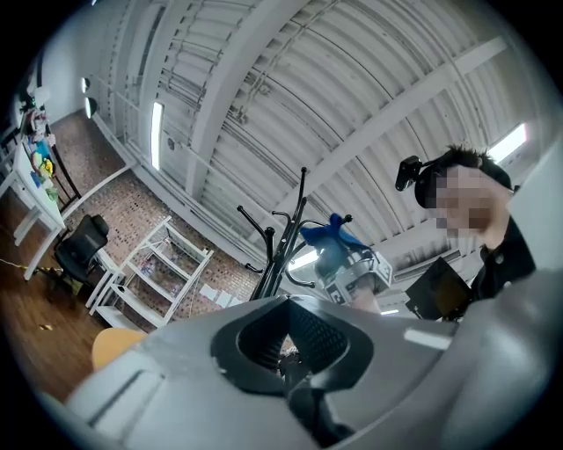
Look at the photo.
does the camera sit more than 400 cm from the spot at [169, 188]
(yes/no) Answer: No.
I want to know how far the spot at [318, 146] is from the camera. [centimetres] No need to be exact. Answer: ~147 cm.
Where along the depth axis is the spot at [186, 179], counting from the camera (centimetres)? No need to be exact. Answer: ~202 cm.
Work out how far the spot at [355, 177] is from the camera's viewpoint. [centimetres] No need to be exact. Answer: ~157 cm.
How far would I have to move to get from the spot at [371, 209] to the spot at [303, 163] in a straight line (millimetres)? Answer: ~1196 mm.
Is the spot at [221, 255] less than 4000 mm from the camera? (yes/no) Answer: Yes.
